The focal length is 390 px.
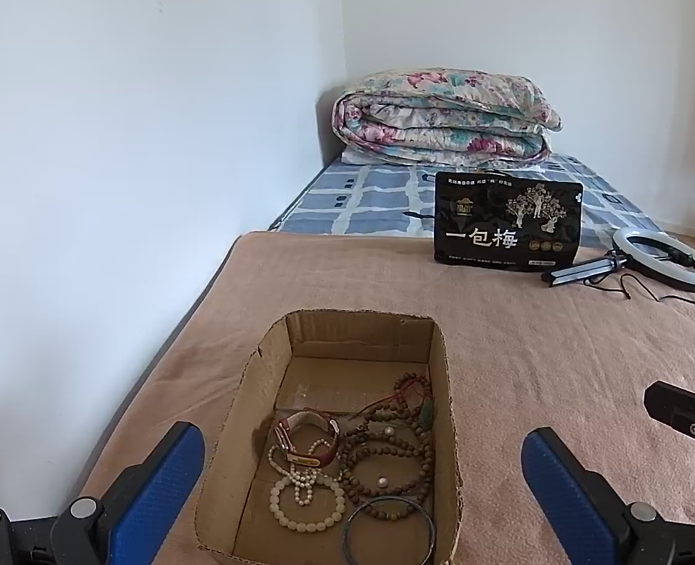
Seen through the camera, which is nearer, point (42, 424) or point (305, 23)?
point (42, 424)

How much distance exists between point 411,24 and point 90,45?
145.2cm

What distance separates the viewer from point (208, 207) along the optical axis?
1.933 feet

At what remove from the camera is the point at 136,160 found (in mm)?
406

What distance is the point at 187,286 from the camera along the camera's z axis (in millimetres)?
538

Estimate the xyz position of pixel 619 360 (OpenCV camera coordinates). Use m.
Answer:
(0.338, 0.090, 0.385)

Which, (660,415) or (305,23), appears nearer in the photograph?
(660,415)

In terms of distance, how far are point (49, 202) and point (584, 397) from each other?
58.1cm

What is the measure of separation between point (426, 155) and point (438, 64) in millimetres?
588

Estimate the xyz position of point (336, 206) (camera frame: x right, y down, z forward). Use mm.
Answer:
(-27, -181, 907)

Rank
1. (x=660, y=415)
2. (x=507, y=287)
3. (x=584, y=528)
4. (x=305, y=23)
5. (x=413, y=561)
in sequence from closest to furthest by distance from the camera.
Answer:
(x=584, y=528) < (x=660, y=415) < (x=413, y=561) < (x=507, y=287) < (x=305, y=23)

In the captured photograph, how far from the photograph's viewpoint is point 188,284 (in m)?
0.542

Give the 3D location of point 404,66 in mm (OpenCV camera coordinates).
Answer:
(235, -927, 1453)

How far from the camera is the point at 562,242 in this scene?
537 millimetres

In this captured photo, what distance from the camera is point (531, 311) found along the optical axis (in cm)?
48.8

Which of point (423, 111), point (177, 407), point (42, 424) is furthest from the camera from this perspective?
point (423, 111)

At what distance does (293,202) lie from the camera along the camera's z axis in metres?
0.983

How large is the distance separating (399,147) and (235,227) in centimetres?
70.1

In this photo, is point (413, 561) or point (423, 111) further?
point (423, 111)

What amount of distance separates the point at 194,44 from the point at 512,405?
0.647 meters

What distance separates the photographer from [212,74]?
54.4 centimetres

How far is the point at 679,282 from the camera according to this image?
1.658 feet

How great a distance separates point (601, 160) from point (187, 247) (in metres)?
1.782
